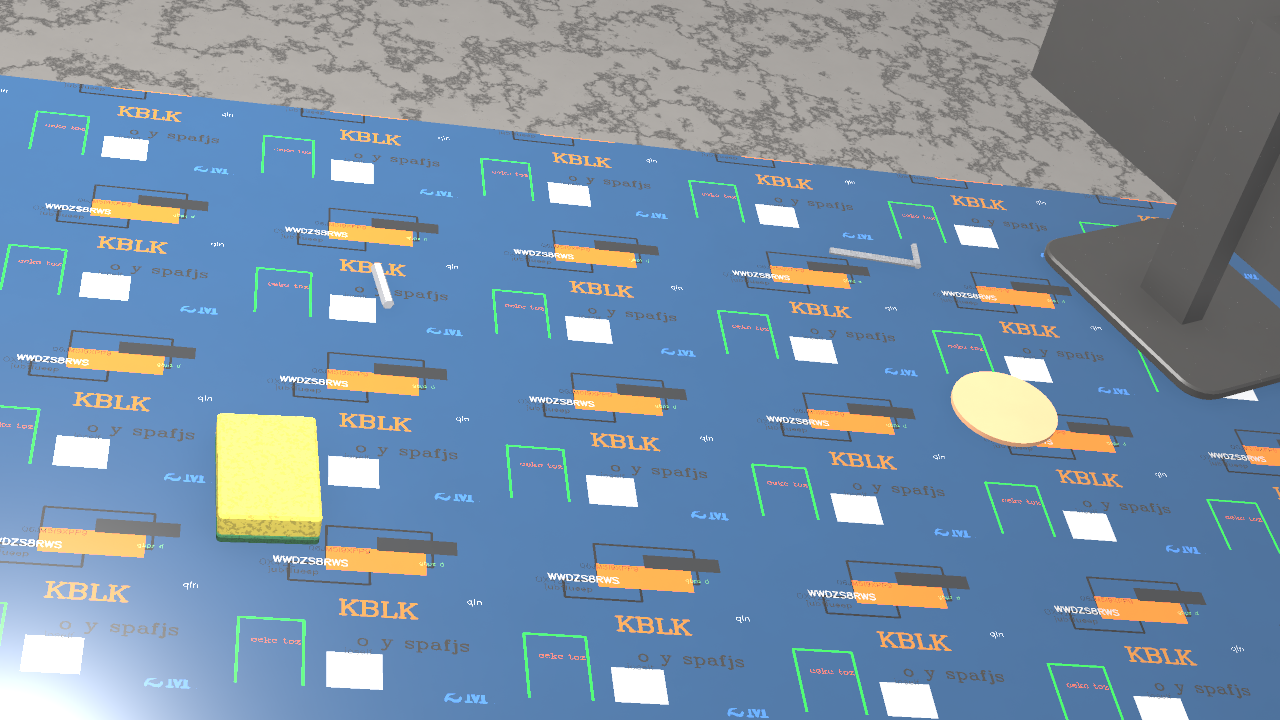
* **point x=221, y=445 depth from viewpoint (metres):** 1.40
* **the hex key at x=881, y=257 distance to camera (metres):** 1.78
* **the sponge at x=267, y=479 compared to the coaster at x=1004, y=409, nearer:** sponge
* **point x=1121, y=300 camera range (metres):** 1.79
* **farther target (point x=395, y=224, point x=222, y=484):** point x=395, y=224
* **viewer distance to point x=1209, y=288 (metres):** 1.76
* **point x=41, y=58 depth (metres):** 3.32
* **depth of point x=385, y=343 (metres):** 1.56
